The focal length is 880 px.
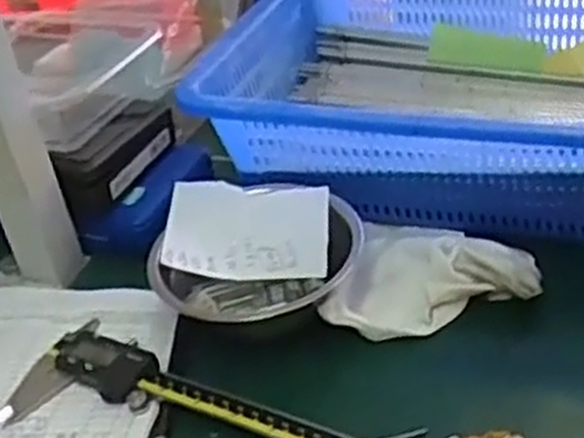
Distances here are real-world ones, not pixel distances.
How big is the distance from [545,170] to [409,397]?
0.16 m

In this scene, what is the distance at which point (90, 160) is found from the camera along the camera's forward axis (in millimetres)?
600

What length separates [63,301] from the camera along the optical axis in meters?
0.60

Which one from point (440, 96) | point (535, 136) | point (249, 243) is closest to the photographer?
point (535, 136)

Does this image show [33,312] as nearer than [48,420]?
No

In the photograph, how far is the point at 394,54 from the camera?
0.70 m

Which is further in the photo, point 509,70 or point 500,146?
point 509,70

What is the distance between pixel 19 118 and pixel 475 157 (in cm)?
27.7

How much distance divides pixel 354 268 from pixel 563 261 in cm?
13.7

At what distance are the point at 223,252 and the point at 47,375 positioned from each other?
125 mm

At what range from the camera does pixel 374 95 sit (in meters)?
0.67

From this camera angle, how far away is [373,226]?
603 mm

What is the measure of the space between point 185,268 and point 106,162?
10.5cm

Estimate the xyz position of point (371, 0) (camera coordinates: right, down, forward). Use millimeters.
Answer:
(67, -184, 735)

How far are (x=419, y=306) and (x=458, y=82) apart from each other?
0.21 meters

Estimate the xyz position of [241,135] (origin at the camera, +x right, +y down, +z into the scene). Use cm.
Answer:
(-3.3, -5.7, 60.1)

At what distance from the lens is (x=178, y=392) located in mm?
509

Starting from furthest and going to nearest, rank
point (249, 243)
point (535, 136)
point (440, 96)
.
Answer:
point (440, 96), point (249, 243), point (535, 136)

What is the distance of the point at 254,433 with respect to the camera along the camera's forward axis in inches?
18.92

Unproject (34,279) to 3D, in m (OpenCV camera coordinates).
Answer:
(-0.168, 0.039, 0.610)

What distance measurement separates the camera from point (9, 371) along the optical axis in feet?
1.82

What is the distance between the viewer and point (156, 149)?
645 millimetres

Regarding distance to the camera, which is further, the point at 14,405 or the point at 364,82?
the point at 364,82
